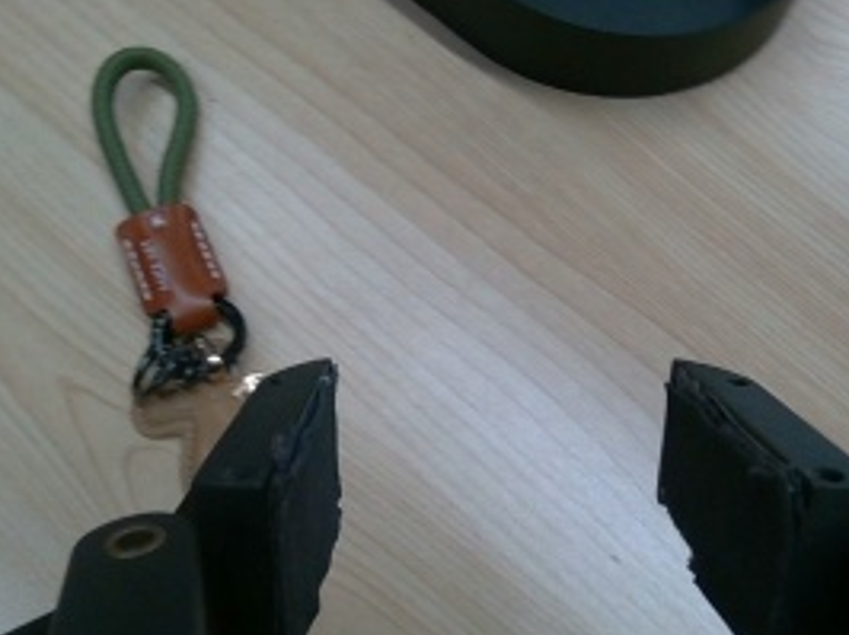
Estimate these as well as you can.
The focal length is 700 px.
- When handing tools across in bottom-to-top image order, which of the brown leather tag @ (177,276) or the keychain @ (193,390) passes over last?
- the brown leather tag
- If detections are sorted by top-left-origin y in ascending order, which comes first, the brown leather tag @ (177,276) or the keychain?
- the brown leather tag
